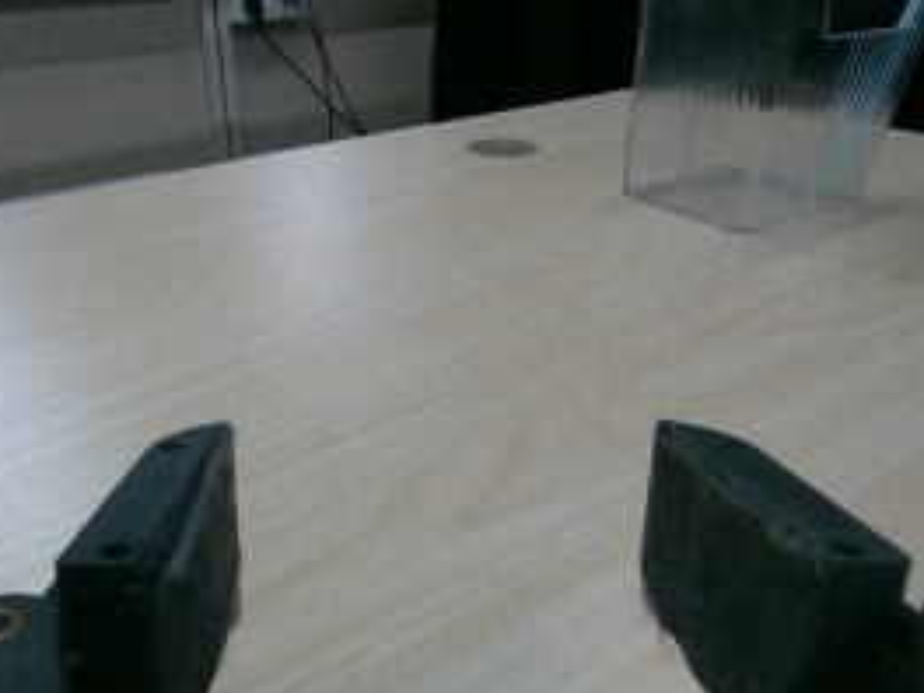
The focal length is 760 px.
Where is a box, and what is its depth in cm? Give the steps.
Position in the image: (768, 106)
Edges: (631, 115), (894, 115)
Apparent span = 894 - 631 = 263 px
Physical span ~ 12.3 cm
Distance from the camera = focal length * physical span / apparent span = 760 * 12.3 / 263 = 35.5 cm
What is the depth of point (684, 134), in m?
0.364
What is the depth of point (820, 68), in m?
0.322
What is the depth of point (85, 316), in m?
0.288
